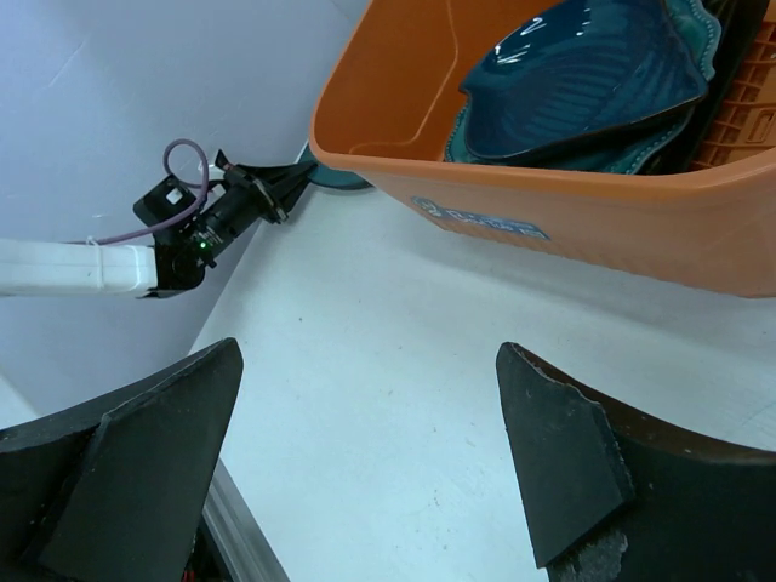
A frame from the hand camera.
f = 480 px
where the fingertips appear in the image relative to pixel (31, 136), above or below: Below
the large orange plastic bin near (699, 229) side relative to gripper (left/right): Right
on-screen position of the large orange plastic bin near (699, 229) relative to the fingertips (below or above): Above
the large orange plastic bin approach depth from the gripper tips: 73 millimetres
